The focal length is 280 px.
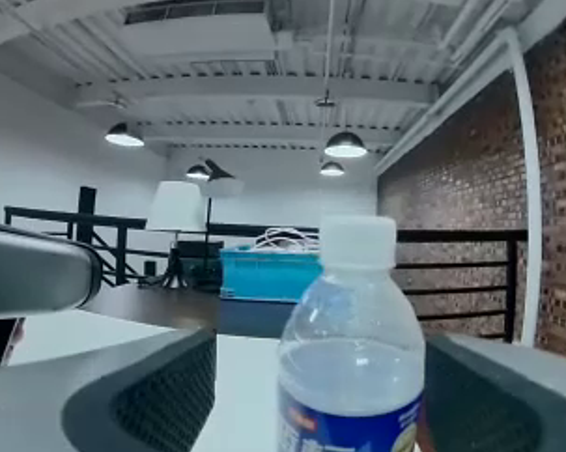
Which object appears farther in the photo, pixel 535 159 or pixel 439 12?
pixel 439 12

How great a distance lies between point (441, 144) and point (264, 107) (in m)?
2.655

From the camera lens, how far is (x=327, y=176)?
4736mm

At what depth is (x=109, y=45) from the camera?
8.609 feet

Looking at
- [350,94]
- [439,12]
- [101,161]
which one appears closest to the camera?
[439,12]

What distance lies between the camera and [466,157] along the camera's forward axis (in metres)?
2.394

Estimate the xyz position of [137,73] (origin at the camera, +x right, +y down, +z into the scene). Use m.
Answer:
(-2.002, -1.963, 3.296)

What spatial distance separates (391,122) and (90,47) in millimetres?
4415

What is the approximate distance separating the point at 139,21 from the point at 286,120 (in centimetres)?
288.7

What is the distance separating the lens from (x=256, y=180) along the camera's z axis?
15.923 feet

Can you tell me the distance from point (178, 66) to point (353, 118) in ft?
8.995

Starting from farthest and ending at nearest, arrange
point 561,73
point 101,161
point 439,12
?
point 101,161 → point 439,12 → point 561,73

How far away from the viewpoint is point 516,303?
1.553 meters

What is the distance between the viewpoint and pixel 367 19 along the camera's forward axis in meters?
2.055

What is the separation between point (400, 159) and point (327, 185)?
133.7cm

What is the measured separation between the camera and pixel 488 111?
6.368 ft

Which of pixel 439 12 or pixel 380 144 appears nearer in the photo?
pixel 439 12

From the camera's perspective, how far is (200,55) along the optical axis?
2.535 m

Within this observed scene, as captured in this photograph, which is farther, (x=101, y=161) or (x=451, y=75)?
(x=101, y=161)

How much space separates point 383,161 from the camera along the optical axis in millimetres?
4547

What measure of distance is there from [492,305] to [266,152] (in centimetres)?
408.7

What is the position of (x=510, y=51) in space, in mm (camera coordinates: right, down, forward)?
(1616, -1239, 1392)

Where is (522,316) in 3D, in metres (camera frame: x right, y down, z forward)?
(1.568, 0.660, 1.471)
